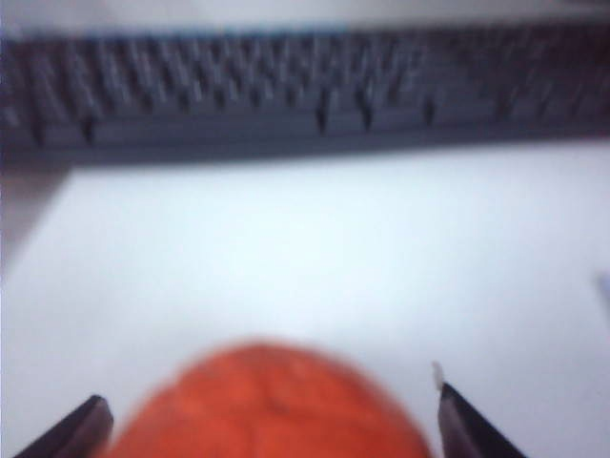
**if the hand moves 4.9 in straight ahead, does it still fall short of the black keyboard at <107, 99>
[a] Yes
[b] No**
[a]

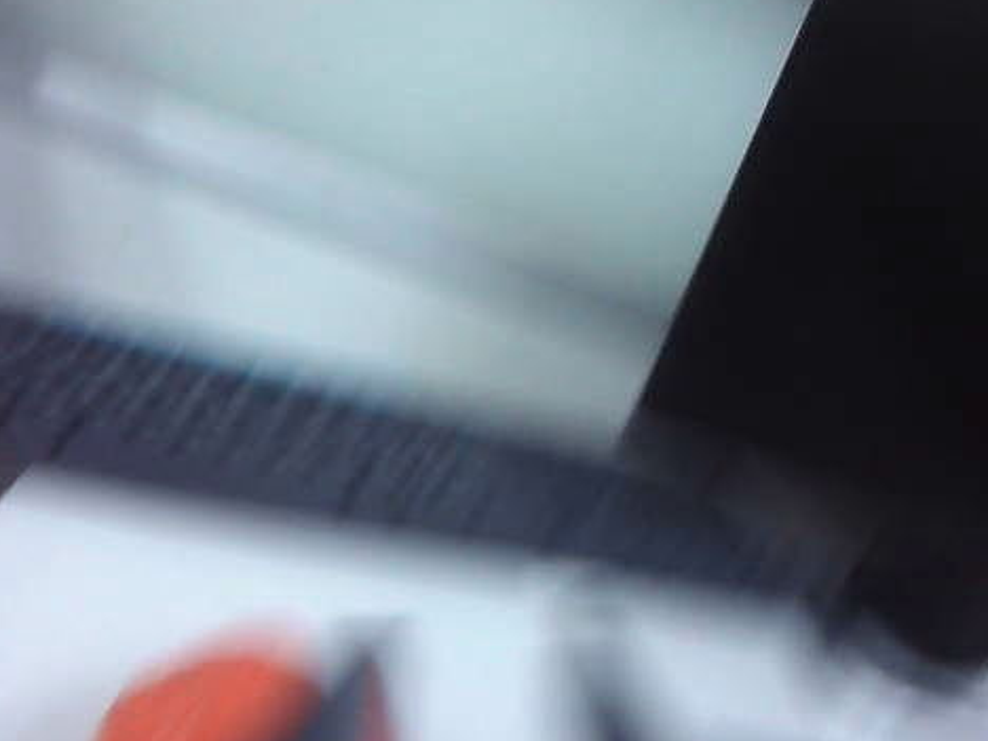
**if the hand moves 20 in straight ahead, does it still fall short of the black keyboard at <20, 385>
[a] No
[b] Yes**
[a]

